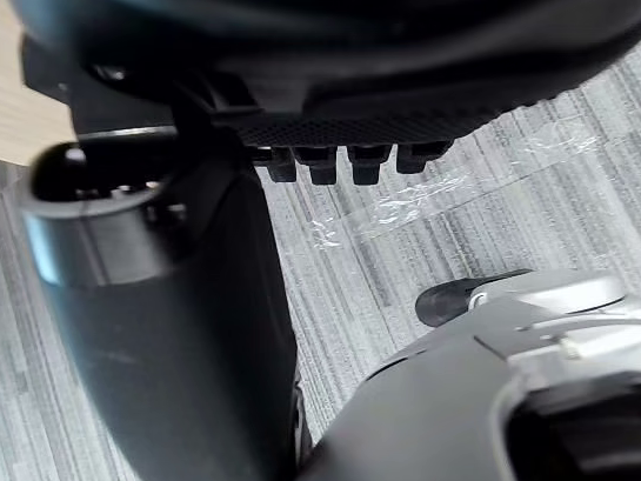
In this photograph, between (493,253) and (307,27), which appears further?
(493,253)

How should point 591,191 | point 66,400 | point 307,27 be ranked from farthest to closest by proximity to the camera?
point 66,400
point 591,191
point 307,27

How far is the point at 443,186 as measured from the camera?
0.587 meters

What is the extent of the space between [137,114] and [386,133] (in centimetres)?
4.3

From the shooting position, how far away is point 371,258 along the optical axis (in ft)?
2.036

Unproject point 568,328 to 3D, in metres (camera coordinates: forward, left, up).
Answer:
(0.074, -0.053, -0.019)

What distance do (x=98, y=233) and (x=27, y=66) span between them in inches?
1.06

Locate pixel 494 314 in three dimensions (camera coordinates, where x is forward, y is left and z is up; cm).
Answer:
(10.1, -5.0, -2.1)

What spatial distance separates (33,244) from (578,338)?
0.091 meters

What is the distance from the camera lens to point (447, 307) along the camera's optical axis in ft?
1.713

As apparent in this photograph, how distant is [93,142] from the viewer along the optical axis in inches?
1.90

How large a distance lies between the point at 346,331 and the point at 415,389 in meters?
0.562

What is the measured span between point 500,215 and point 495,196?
0.103 ft

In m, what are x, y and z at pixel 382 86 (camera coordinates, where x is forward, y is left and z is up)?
(0.052, -0.009, 0.023)

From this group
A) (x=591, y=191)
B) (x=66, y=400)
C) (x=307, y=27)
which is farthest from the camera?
(x=66, y=400)

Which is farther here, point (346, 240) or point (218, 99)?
point (346, 240)

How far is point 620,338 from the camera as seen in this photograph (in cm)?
6.7

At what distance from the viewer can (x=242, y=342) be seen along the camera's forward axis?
56 millimetres

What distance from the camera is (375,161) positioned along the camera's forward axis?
115 mm

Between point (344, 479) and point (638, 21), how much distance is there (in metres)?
0.086

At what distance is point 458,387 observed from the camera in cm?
6.2

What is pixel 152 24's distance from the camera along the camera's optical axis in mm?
43

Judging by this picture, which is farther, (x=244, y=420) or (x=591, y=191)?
(x=591, y=191)
